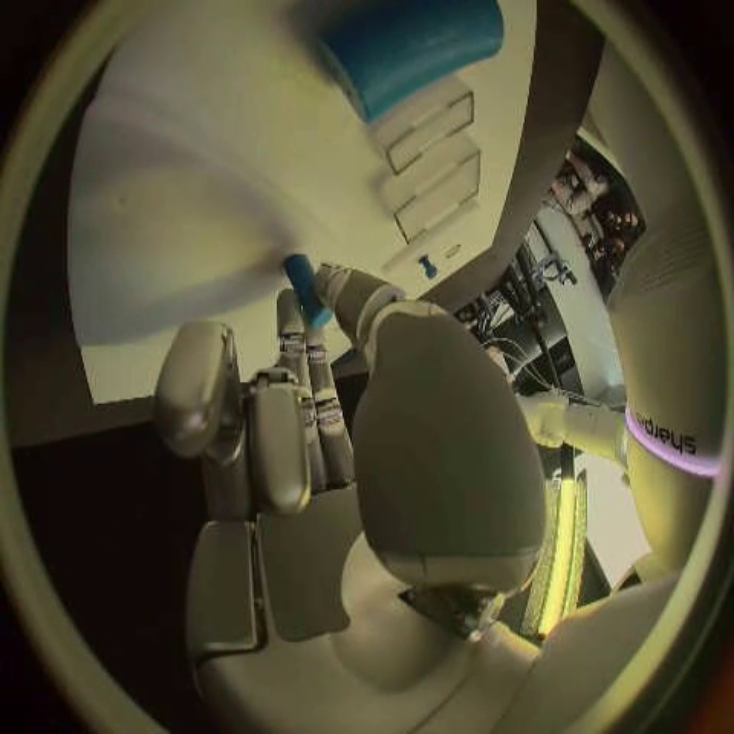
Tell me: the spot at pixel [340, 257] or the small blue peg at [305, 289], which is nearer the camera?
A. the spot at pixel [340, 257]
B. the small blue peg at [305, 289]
B
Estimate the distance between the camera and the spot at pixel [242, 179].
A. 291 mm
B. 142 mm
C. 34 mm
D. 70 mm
D
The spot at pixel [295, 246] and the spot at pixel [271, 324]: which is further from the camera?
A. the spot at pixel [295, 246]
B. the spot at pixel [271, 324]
B
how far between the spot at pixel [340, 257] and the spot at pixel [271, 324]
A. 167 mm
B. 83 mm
B
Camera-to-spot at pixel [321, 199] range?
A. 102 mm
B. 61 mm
A
